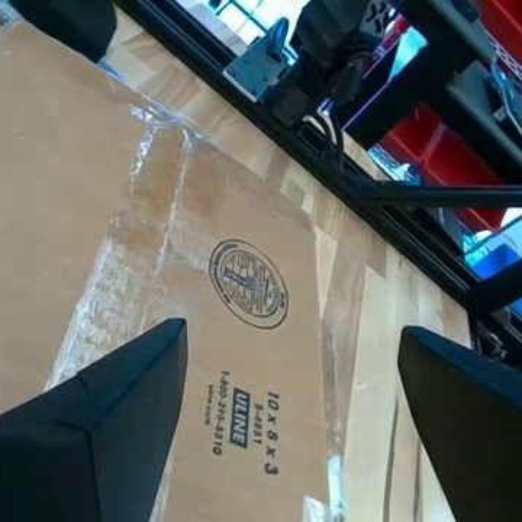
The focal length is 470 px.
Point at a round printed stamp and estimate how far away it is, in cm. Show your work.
Position in the image: (251, 279)
Endpoints: (216, 247), (282, 323)
Size in the image = sqrt((282 - 216)^2 + (323 - 247)^2) = 101 px
True size ≈ 5.4 cm
Distance = focal length * true size / size in the image = 470 * 5.4 / 101 = 25.1 cm
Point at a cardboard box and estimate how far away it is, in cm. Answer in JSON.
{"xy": [42, 218], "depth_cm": 19.1}
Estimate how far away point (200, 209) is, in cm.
26.0
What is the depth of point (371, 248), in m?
0.564
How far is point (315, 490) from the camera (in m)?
0.210
